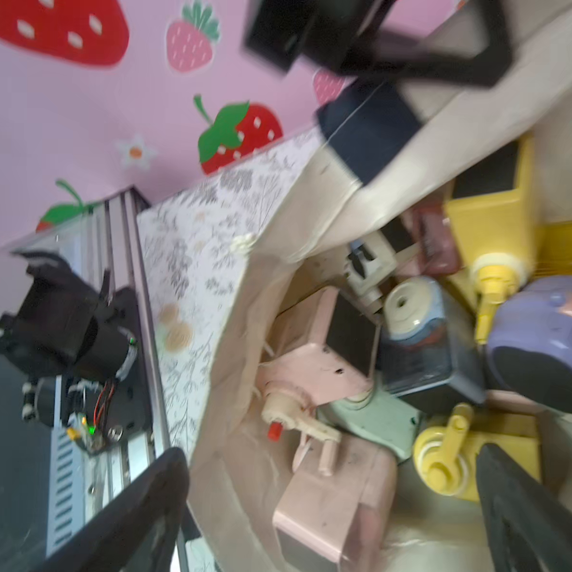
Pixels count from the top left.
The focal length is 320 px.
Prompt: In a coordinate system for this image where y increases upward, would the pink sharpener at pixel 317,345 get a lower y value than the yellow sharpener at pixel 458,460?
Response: no

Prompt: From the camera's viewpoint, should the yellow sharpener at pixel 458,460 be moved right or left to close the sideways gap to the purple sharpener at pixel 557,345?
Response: right

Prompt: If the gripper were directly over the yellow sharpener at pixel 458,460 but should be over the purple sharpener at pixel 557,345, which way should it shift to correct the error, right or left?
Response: right

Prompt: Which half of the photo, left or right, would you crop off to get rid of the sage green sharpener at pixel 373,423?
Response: right

